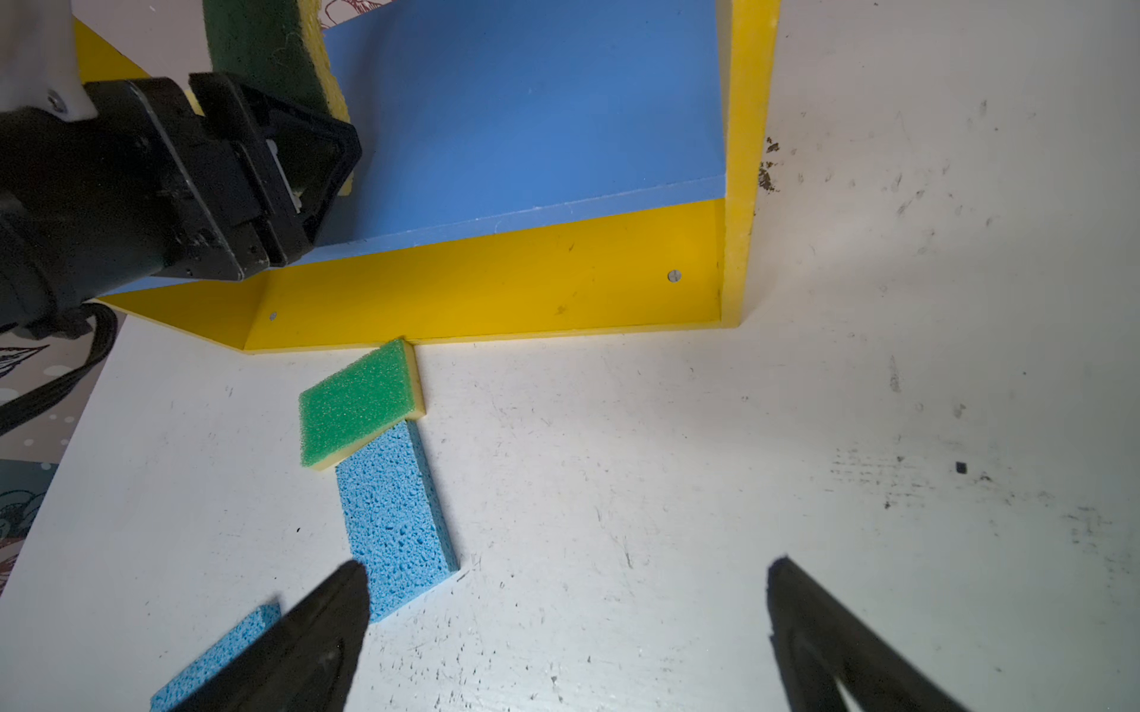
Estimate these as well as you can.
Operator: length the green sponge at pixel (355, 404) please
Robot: 119 millimetres
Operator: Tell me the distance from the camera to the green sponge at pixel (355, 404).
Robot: 346 millimetres
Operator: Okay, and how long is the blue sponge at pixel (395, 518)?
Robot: 118 millimetres
